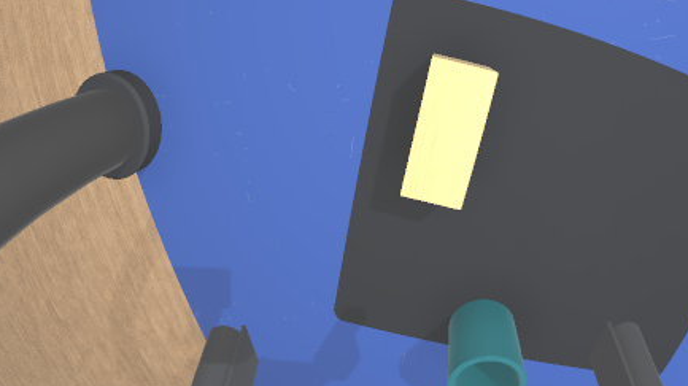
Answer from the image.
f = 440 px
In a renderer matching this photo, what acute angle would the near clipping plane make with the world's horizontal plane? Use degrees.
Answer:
approximately 24°
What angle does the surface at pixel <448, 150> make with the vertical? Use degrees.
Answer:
approximately 90°
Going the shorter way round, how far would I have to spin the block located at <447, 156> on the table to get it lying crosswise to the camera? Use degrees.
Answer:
approximately 80°
